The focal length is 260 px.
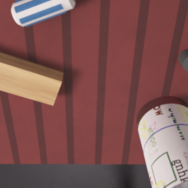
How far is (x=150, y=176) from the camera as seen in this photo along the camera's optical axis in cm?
24.6

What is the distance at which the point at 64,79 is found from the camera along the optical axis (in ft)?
0.924

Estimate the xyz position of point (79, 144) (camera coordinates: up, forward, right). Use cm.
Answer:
(-6.3, 33.4, -1.9)

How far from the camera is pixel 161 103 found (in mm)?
287

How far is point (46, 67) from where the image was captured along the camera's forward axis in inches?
10.73

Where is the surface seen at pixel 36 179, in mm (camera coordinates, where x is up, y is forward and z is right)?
(-594, 1813, -396)

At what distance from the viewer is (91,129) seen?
0.322 meters

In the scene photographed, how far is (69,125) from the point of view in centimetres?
31.7

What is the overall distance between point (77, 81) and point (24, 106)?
0.071 m

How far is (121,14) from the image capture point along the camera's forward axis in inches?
9.64

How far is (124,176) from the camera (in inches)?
71.36

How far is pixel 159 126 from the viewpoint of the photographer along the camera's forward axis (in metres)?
0.262

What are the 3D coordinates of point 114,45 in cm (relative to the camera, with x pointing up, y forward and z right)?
(4.9, 26.1, 2.0)
